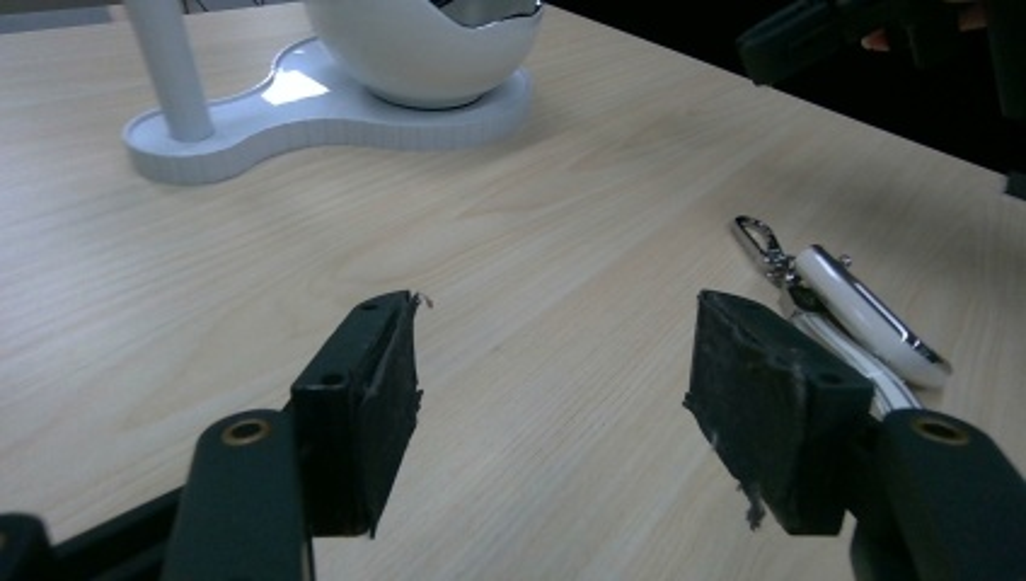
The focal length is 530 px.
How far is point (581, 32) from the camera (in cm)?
51.3
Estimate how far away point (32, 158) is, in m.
0.252
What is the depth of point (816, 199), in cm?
32.2
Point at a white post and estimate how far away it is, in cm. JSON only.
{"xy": [175, 90], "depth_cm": 24.2}
